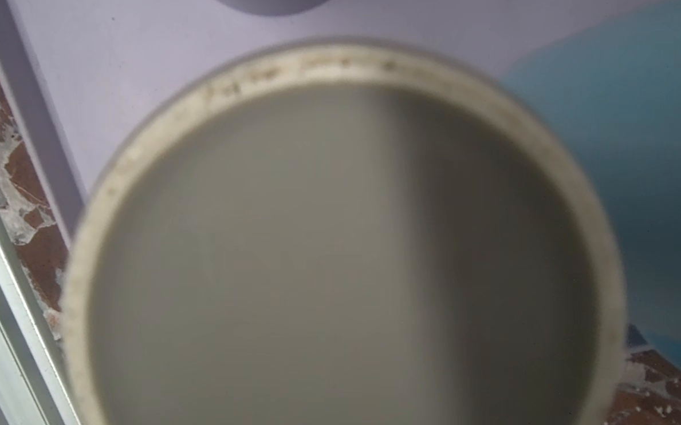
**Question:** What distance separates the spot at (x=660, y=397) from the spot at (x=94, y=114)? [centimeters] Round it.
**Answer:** about 27 cm

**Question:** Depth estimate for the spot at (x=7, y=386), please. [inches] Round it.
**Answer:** about 7 in

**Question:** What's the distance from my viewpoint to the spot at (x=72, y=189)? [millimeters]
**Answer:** about 150 mm

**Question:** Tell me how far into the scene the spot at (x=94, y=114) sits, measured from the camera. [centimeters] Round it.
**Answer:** about 15 cm

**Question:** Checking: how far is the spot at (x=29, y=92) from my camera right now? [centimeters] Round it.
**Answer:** about 14 cm

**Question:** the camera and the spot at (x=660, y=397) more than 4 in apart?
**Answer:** yep

